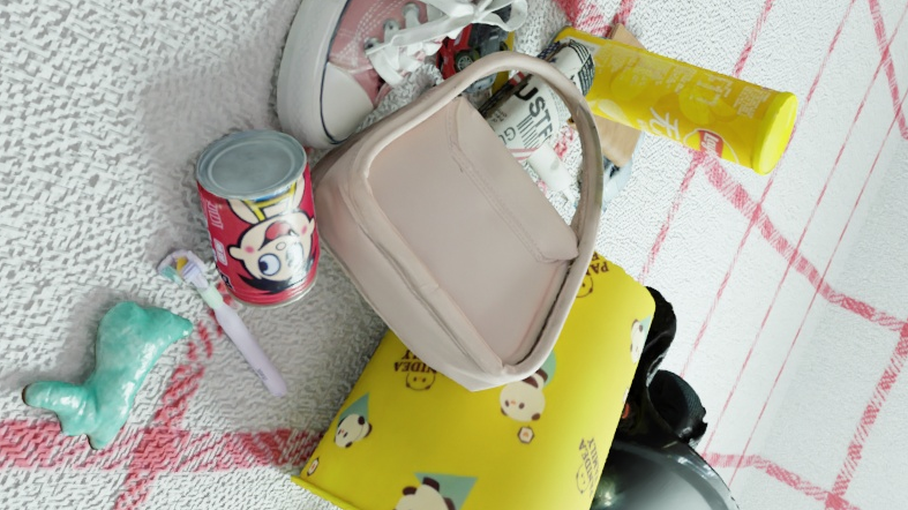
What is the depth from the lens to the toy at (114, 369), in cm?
61.4
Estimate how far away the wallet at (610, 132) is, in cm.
105.4
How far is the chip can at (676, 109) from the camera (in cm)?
90.8
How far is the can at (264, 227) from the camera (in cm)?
64.7
